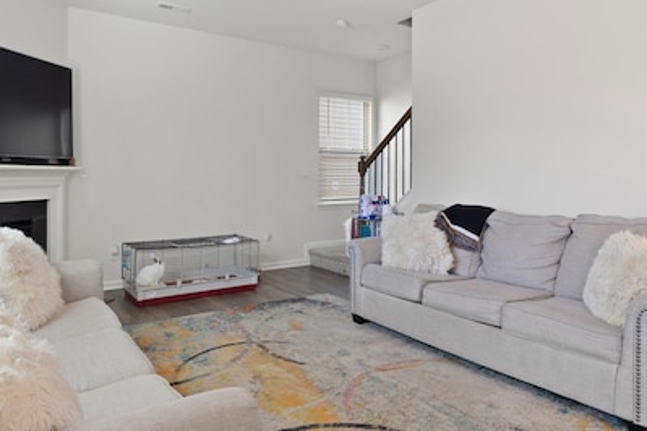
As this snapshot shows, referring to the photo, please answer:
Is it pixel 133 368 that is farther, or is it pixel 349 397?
pixel 349 397

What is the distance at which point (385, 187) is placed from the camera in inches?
232

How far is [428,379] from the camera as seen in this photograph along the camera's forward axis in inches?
105

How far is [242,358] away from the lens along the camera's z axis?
2.91 m

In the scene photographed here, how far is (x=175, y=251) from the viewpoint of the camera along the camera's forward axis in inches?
191

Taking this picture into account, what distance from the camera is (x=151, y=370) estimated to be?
1.82 m

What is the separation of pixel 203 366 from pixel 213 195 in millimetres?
2653

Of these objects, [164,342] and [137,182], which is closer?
[164,342]

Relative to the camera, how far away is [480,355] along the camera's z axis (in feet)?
9.06

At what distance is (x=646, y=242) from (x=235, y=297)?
10.5 feet

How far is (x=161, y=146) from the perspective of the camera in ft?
15.6

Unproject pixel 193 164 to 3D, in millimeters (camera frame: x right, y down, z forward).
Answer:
(-1418, -566, 4989)

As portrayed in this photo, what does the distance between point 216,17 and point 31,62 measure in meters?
1.70

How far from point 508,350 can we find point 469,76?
92.4 inches

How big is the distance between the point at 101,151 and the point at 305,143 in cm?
239

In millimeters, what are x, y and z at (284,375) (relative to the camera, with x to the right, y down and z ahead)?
(-225, 892, 2689)

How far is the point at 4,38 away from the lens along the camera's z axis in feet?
11.5

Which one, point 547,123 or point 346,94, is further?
point 346,94

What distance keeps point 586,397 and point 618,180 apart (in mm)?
1502

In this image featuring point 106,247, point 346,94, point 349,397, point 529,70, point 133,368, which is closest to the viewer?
point 133,368

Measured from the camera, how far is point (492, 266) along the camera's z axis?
3.25 metres

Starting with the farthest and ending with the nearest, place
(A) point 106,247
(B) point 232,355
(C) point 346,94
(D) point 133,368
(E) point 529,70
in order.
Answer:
(C) point 346,94 → (A) point 106,247 → (E) point 529,70 → (B) point 232,355 → (D) point 133,368

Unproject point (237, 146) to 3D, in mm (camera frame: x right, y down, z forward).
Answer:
(-994, -802, 5266)
